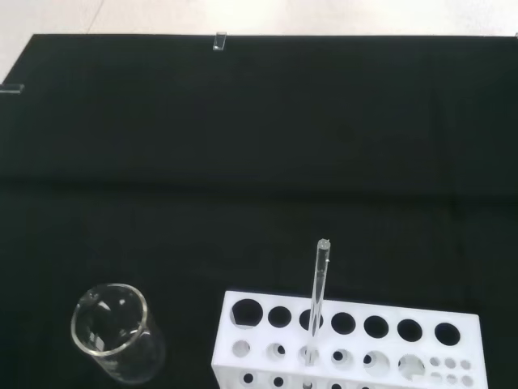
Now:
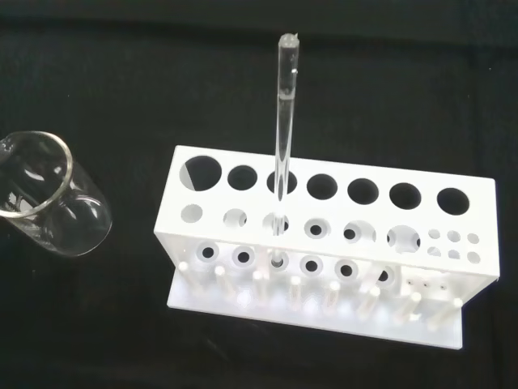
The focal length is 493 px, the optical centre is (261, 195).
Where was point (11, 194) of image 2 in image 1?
[91, 333]
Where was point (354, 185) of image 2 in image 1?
[369, 321]
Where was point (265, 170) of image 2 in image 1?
[298, 310]
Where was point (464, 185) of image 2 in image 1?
[454, 321]
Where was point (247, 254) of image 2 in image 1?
[281, 379]
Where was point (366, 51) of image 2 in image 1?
[367, 201]
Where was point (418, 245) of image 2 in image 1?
[423, 372]
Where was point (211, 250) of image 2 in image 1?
[251, 375]
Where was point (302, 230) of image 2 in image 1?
[329, 360]
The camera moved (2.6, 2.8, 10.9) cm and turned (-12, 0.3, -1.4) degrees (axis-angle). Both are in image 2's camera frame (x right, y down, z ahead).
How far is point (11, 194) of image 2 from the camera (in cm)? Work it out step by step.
Same point in image 1: (91, 333)
Lens distortion: small
With the camera's turn undone = (91, 333) rotated by (12, -0.3, 1.4) degrees = (92, 222)
Disparity in x = 92 − 11 = 81 px
Pixels from centre = 92 − 261 = -169 px
Depth = (focal length × move right − pixels from centre × move ahead) ÷ disparity = (493 × 2.6 − (-169) × 10.9) ÷ 81 = (1281.8 − (-1842.1)) ÷ 81 = 3123.9 ÷ 81 = 38.6 cm
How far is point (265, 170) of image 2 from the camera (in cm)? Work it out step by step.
Same point in image 1: (298, 310)
Lens distortion: small
With the camera's turn undone = (298, 310) rotated by (12, -0.3, 1.4) degrees = (293, 206)
Disparity in y = 206 − 170 = 36 px
Pixels from centre = 206 − 195 = 11 px
Depth = (focal length × move down − pixels from centre × move ahead) ÷ disparity = (493 × 2.8 − 11 × 10.9) ÷ 36 = (1380.4 − 119.9) ÷ 36 = 1260.5 ÷ 36 = 35.0 cm
